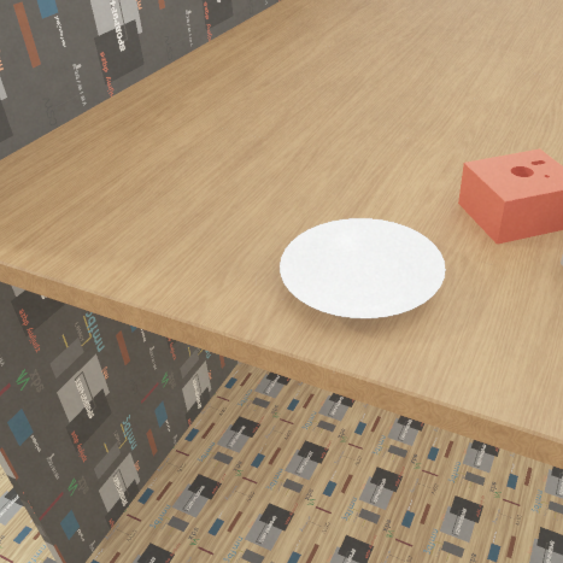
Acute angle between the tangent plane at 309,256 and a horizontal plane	27 deg
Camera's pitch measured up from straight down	52 deg
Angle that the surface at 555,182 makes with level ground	0 deg
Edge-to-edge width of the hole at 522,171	2.3 centimeters
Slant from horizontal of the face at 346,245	27 deg
